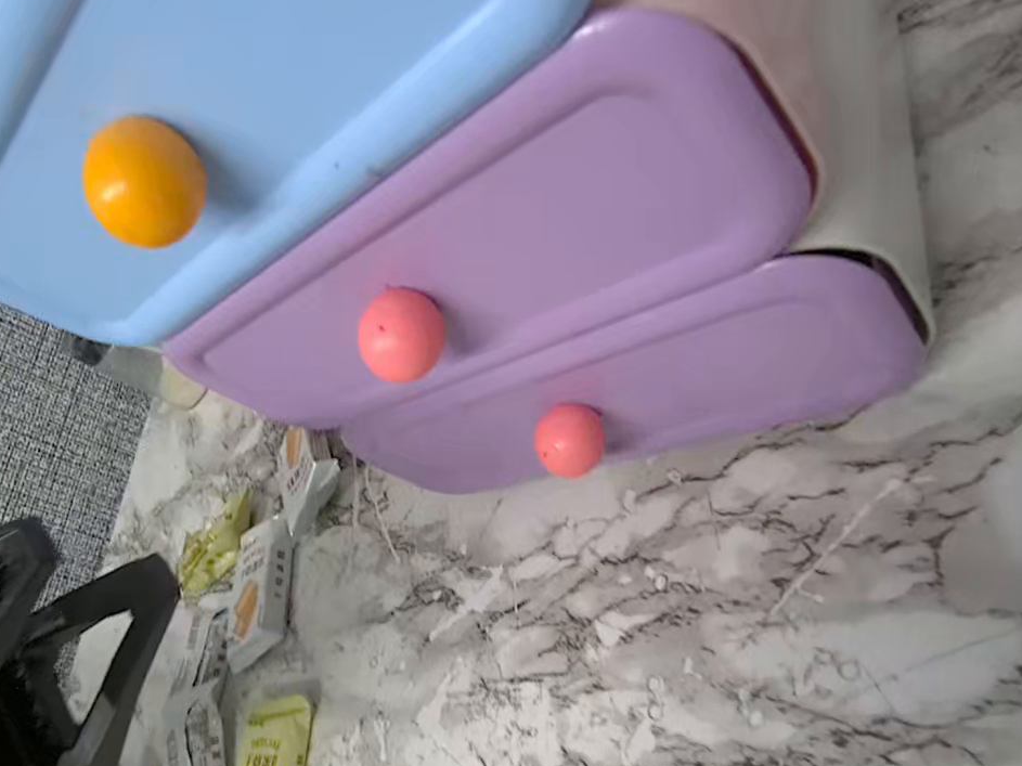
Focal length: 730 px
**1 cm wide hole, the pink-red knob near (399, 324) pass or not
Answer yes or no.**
No

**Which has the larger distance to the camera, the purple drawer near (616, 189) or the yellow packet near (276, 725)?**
The yellow packet

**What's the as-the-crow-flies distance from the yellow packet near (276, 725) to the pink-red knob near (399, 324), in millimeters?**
About 266 mm

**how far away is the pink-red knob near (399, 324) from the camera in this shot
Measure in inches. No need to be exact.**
About 7 in

